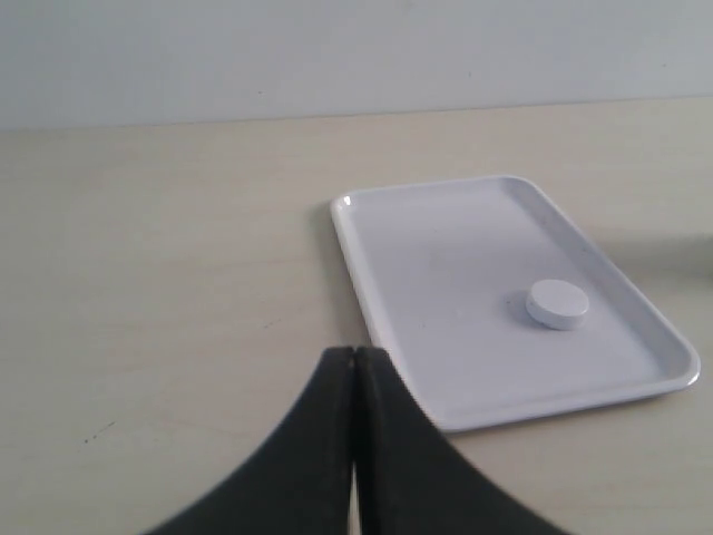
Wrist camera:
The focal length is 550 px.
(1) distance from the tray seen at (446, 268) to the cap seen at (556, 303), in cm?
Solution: 8.5 cm
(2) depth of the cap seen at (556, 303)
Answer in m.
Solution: 0.366 m
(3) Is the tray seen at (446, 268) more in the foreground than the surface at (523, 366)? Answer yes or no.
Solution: No
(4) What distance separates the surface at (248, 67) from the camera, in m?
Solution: 0.622 m
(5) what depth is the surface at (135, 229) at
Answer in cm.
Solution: 47.0 cm
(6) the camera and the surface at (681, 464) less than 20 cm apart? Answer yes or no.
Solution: No
